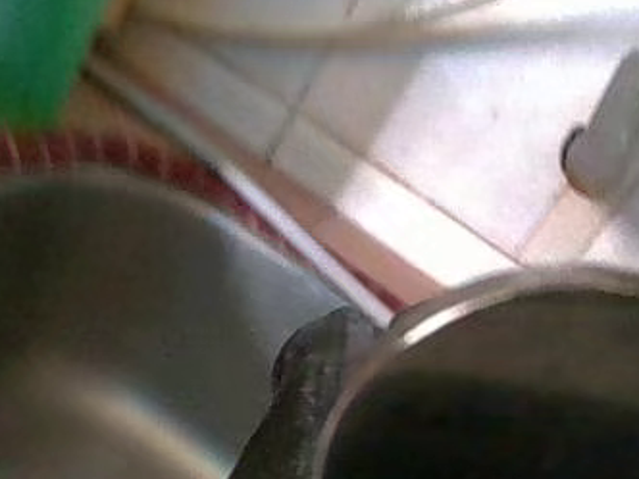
distance camera the spot at pixel x=14, y=204
Use inches. Digits only.

13.6

distance camera the spot at pixel x=43, y=339
Use inches. Digits only.

15.6

distance camera the spot at pixel x=81, y=127
Use inches. Digits only.

15.2

distance camera the spot at pixel x=574, y=197
Use inches. Digits only.

16.9

distance camera the spot at pixel x=170, y=172
Use inches. Digits only.

15.8

